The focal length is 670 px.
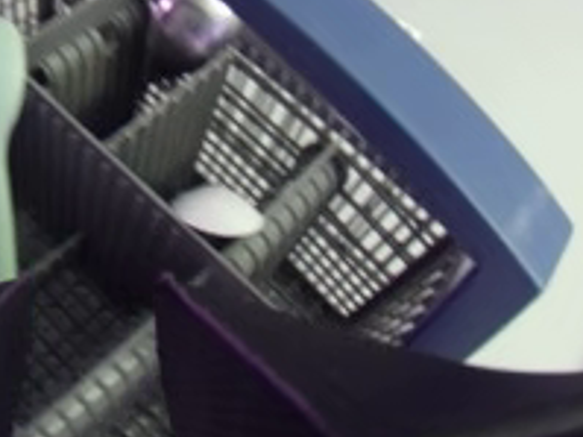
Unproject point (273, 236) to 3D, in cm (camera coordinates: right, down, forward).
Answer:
(-0.6, 0.6, 23.7)

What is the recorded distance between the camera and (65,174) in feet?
0.75

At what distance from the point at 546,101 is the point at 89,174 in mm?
335

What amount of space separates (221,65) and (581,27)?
37.4cm

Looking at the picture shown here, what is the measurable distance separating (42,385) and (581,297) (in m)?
0.30

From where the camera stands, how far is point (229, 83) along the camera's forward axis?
255 mm

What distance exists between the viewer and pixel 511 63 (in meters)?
0.44

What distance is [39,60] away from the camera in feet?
0.73

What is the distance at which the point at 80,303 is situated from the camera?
0.27 m

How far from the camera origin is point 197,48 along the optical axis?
246mm

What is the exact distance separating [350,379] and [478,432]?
0.02 metres

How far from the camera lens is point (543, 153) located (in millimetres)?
412

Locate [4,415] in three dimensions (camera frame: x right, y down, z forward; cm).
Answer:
(-4.0, 3.0, 8.8)

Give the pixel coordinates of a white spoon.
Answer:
[215, 212]

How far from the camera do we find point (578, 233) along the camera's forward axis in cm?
39.2
